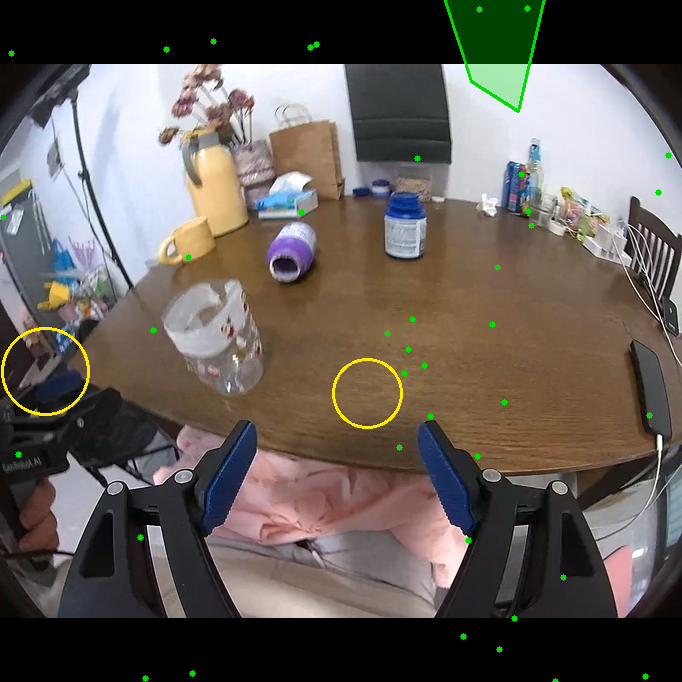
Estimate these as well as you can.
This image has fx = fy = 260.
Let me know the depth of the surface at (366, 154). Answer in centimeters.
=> approx. 54.2 cm
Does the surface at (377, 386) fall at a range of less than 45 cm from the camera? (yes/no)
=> yes
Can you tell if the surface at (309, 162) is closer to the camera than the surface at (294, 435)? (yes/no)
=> no
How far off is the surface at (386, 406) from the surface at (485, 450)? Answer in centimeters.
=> approx. 8.9 cm
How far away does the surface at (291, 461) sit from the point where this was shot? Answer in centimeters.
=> approx. 22.9 cm
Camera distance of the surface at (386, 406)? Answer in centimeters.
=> approx. 20.7 cm
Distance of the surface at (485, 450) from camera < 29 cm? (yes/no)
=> yes
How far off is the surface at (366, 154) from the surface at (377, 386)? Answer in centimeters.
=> approx. 63.3 cm
